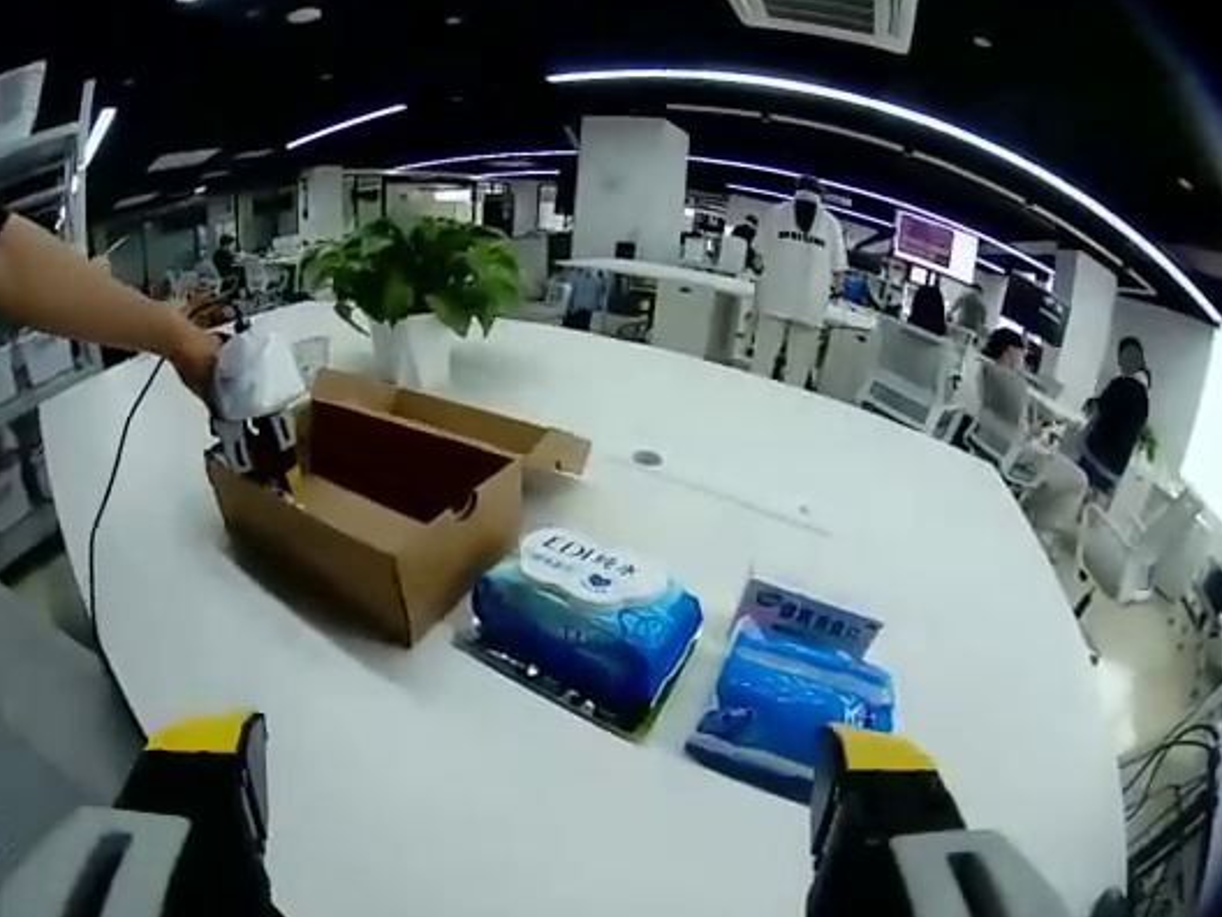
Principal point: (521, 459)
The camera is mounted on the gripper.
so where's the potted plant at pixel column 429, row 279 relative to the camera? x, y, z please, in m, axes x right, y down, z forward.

[-0.179, -0.350, 0.710]

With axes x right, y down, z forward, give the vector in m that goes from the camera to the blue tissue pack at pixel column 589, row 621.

[0.029, 0.077, 0.297]

